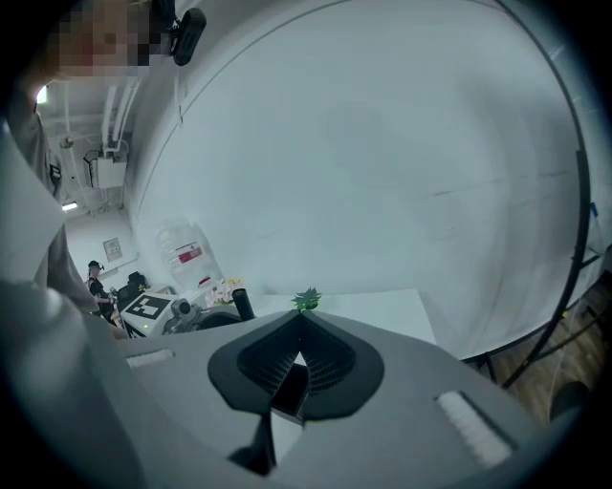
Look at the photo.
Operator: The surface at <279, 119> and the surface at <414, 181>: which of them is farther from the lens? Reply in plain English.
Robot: The surface at <279, 119> lies farther out.
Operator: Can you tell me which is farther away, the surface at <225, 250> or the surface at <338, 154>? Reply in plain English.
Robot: Farther: the surface at <225, 250>
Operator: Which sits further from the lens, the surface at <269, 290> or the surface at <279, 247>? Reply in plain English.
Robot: My answer is the surface at <269, 290>.
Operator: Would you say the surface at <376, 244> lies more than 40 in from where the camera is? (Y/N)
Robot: N.
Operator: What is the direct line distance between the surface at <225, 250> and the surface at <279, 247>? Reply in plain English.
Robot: Roughly 16.2 in in a straight line.
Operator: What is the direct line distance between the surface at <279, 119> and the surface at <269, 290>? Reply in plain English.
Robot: About 32.2 in, straight-line.
